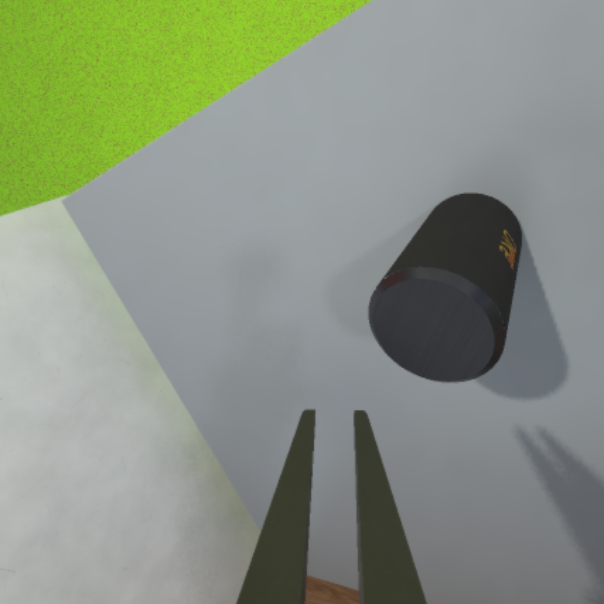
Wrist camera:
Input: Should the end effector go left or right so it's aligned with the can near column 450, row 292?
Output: right
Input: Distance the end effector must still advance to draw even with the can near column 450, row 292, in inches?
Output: 2.5 in
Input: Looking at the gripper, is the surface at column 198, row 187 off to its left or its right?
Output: left
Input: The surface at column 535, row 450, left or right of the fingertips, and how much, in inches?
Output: right: 6.7 in
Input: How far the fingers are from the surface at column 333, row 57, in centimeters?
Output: 24.2 cm
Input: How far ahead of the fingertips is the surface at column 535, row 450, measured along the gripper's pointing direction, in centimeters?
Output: 14.3 cm
